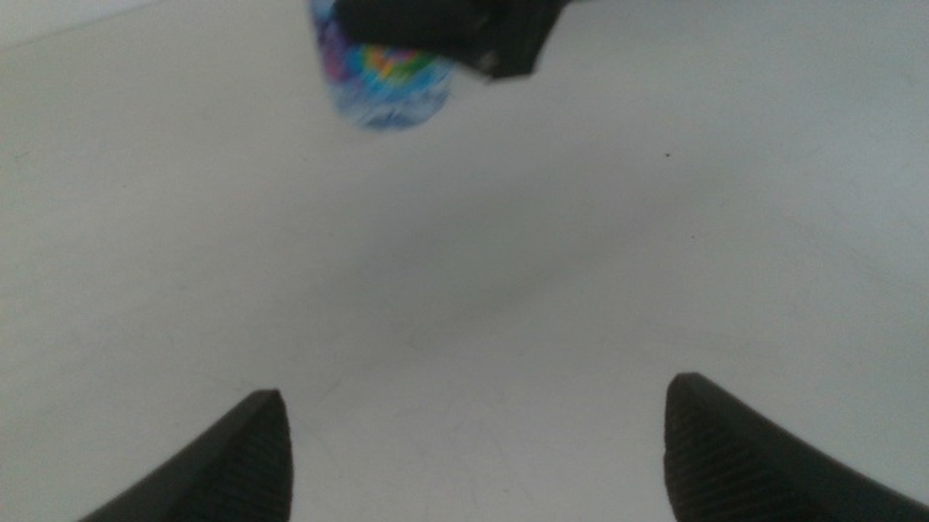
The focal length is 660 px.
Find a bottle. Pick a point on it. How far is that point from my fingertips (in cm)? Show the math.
Where the fingertips would meet: pixel (486, 432), depth ≈ 11.9 cm
Bottle: pixel (388, 81), depth ≈ 30.5 cm
Ahead = object depth - fingertip depth = 30.5 - 11.9 = 18.6 cm
Right of the fingertips ≈ -3.9 cm
Down from the fingertips ≈ -11.4 cm
Total distance = √(ahead² + right² + down²) = √(18.6² + (-3.9)² + (-11.4)²) = 22.2 cm
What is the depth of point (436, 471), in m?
0.31
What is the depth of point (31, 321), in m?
0.36
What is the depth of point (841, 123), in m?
0.46
